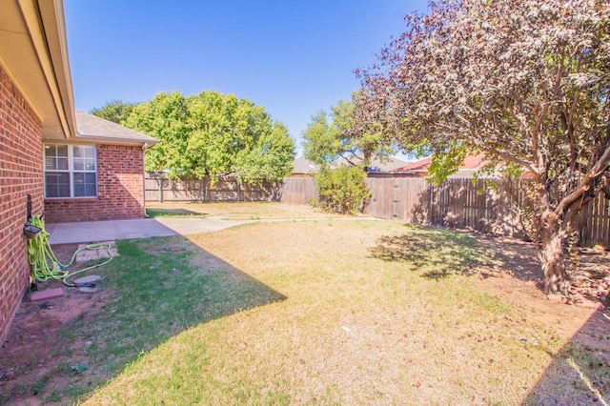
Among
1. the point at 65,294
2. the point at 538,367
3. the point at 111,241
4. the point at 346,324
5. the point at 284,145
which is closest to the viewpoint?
the point at 538,367

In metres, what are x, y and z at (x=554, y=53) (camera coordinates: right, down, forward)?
(2.58, -1.55, 3.39)

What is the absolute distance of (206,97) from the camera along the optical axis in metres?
23.1

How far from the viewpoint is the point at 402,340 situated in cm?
312

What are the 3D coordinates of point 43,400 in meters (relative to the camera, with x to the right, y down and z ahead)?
(-1.73, 1.31, 2.16)

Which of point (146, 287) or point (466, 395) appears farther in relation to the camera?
point (146, 287)

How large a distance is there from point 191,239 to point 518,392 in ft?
23.3

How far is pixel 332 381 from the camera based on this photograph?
2471mm

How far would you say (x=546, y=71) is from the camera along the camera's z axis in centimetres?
350

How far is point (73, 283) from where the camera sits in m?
4.62

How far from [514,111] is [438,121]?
2.96 ft

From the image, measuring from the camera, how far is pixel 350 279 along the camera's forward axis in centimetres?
500

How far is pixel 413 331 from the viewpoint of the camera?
3314 millimetres

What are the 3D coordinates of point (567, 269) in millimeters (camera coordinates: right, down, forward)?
(4177, 1054, 5199)

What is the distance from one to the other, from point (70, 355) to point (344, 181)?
1294cm

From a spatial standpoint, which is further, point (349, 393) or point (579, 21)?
point (579, 21)

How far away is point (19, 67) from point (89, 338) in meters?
2.84

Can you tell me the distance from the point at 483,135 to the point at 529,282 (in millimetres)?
2396

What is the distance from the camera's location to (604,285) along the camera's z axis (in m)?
4.65

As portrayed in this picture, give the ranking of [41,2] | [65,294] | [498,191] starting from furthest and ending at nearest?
[498,191]
[65,294]
[41,2]

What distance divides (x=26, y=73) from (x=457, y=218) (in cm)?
1108

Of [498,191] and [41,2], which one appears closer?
[41,2]

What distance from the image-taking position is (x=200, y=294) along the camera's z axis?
4250mm
